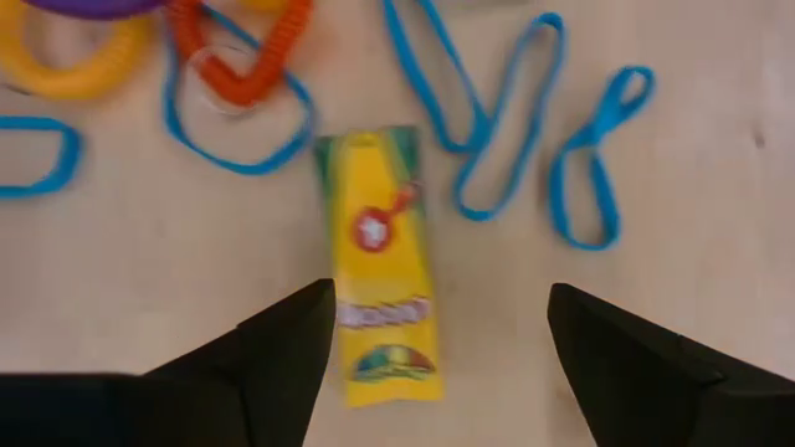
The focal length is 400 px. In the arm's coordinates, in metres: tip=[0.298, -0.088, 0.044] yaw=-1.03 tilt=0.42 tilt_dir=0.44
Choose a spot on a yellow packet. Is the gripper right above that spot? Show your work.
Yellow packet: pixel (378, 279)
Going straight down, the gripper lands at: (431, 292)
Offset right in the picture ≈ -0.016 m
Offset up in the picture ≈ 0.004 m
Picture right, in the arm's axes = (cos(yaw), sin(yaw)) = (cos(-1.03), sin(-1.03)) = (0.515, -0.857)
Picture up, in the arm's axes = (-sin(yaw), cos(yaw)) = (0.857, 0.515)
Move = offset right · picture right + offset up · picture up = -0.016 · (0.515, -0.857) + 0.004 · (0.857, 0.515) = (-0.005, 0.016) m
New position = tip + move = (0.298, -0.088) + (-0.005, 0.016) = (0.293, -0.072) m
Length of the move = √((-0.005)² + 0.016²) = 0.017 m
Lined up (within 0.02 m)? 0.017 < 0.02, so yes
